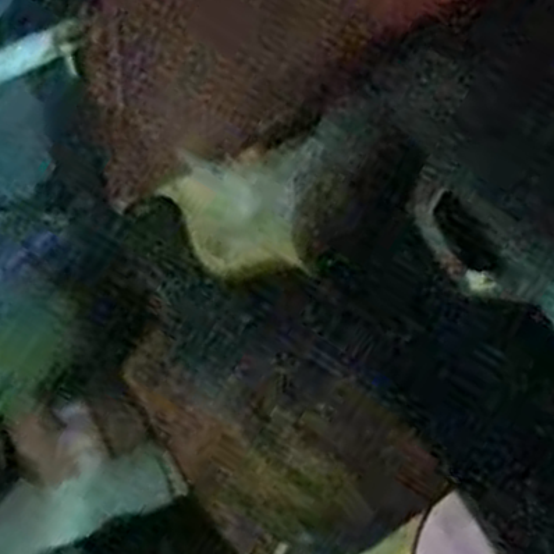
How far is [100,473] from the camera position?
1276 millimetres

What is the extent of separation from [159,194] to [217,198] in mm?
58

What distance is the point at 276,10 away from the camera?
2.891ft

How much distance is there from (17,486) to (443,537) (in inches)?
24.03

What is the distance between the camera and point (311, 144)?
891 mm

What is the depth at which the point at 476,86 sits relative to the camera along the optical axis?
2.913ft

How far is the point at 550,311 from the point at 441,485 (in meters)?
0.164

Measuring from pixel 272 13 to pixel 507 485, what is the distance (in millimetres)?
439

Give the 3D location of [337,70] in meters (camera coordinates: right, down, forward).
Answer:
(0.051, -0.174, 0.873)

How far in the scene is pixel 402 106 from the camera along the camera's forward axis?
86.3 centimetres

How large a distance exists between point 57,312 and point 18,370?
0.081 metres

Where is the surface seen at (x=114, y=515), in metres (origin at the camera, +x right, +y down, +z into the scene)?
(-0.202, 0.296, 1.295)

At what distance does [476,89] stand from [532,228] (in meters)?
0.130

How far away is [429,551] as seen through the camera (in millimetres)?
813

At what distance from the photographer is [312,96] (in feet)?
2.907

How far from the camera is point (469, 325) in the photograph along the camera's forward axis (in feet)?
2.807

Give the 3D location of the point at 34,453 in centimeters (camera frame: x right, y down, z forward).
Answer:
(-29.0, 21.0, 123.7)

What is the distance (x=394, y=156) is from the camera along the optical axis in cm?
86.5
